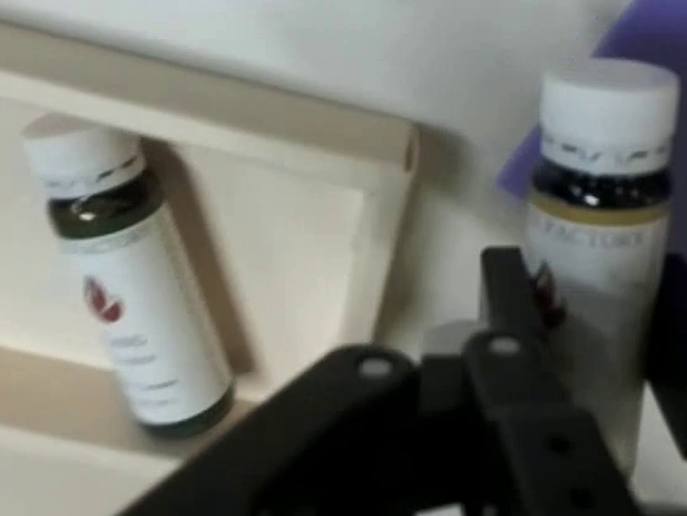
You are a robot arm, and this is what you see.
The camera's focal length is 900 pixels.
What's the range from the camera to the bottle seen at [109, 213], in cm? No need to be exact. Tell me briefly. The camera sees the bottle seen at [109, 213] at a depth of 18 cm.
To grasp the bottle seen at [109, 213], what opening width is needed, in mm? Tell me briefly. The bottle seen at [109, 213] is roughly 22 mm across.
